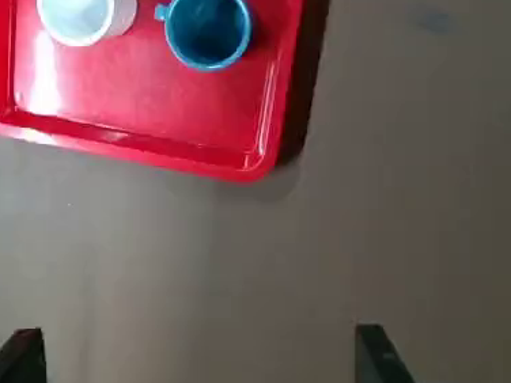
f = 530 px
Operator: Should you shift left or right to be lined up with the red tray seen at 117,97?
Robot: left
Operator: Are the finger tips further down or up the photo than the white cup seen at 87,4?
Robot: down
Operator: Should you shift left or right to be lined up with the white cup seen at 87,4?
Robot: left
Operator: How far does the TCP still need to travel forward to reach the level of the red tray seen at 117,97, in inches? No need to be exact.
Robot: 16 in
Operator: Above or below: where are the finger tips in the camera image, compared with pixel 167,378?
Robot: above
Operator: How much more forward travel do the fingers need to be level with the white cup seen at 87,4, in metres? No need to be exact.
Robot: 0.38 m
